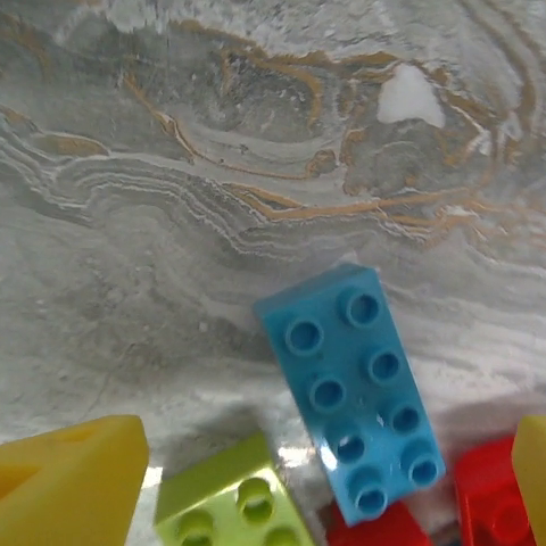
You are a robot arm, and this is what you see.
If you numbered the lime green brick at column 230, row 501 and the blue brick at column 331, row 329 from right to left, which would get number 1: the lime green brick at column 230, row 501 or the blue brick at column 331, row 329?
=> the blue brick
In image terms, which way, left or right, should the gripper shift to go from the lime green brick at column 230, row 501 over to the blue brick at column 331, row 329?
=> right
